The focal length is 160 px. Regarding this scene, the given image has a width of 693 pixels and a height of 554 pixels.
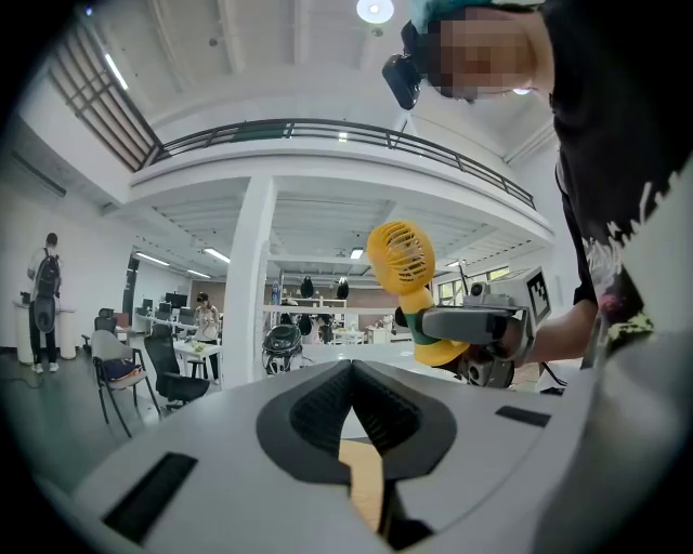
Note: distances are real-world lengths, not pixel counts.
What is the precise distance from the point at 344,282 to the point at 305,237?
1697mm

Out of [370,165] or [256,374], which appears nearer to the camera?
[256,374]

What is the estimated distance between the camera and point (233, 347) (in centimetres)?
104.0

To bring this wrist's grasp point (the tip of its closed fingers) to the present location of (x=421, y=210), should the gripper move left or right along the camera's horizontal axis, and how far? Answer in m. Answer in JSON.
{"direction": "right", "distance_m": 1.105}

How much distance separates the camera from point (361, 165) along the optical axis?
4.910 feet

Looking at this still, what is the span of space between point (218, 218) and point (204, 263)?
3.37 metres

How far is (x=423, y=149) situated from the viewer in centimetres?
199.6

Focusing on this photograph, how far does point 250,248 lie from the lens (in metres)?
1.19

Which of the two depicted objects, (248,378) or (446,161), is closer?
(248,378)

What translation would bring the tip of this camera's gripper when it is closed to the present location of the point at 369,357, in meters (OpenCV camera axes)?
(0.175, 0.649, 1.267)

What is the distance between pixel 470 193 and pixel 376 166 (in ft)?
4.34

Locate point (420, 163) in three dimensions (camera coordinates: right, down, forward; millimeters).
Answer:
(797, -1293, 1523)

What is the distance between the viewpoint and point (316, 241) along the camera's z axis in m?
3.37

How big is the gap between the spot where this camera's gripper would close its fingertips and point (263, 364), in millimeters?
1336

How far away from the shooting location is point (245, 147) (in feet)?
4.12

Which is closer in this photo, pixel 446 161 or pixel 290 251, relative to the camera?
pixel 446 161

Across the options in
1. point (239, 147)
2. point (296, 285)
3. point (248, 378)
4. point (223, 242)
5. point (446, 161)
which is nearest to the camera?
point (248, 378)

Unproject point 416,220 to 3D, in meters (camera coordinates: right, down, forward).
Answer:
(1.126, -0.996, 2.550)

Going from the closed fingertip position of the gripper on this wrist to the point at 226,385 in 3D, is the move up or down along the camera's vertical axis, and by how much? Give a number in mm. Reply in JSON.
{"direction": "down", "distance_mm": 788}

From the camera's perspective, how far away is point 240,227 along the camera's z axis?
3.964 feet

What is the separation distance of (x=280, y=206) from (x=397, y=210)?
165.7 cm

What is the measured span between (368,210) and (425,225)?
112.0 cm

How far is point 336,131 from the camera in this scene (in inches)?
70.41

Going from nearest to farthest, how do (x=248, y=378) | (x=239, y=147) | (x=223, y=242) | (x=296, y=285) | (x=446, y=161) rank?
(x=248, y=378), (x=239, y=147), (x=446, y=161), (x=223, y=242), (x=296, y=285)

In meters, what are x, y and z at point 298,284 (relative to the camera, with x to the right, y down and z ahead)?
(-1.857, 0.174, 5.813)

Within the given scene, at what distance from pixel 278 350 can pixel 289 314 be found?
70.4 cm

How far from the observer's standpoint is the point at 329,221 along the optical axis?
2.65 m
